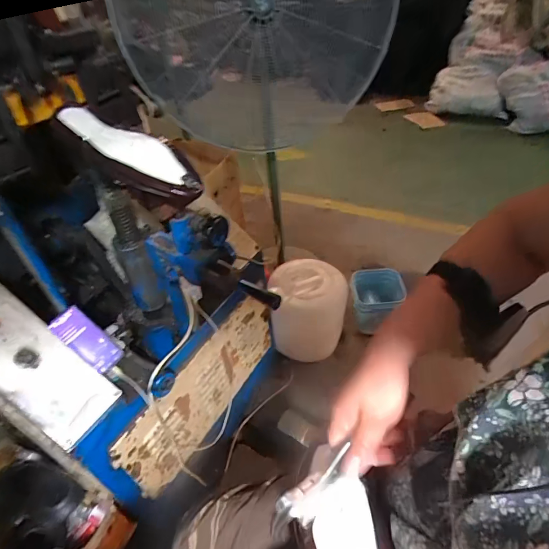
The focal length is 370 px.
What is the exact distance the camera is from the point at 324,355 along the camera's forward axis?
1482mm

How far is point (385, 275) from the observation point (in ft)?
5.314

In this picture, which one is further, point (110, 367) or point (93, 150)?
point (110, 367)

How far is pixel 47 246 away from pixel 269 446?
946 mm

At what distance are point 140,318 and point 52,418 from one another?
0.290 m

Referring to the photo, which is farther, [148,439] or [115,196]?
[148,439]

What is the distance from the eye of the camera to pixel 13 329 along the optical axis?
68.7cm

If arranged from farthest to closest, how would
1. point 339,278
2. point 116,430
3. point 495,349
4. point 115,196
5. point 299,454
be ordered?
point 339,278 → point 299,454 → point 116,430 → point 115,196 → point 495,349

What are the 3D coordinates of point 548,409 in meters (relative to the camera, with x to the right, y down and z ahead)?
(0.146, 0.072, 0.196)

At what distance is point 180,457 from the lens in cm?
94.0

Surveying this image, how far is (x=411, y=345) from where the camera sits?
0.358 meters

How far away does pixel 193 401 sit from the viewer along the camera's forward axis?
0.943 metres

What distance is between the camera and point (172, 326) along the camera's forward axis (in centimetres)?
92.3

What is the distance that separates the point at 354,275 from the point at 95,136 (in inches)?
49.29

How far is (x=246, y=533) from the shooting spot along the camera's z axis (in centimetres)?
46.1

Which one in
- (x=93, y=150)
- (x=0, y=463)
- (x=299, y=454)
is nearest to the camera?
(x=93, y=150)

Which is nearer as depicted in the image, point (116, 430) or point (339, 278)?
point (116, 430)

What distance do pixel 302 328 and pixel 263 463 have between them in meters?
0.501

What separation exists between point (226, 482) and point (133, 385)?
0.419 m

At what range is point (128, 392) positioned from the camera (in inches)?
30.23

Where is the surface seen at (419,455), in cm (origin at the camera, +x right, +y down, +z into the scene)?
(15.2, 19.0, 38.5)

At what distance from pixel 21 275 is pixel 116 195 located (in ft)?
1.316

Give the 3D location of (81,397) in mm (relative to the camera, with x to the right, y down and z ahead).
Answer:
(-372, 237, 704)
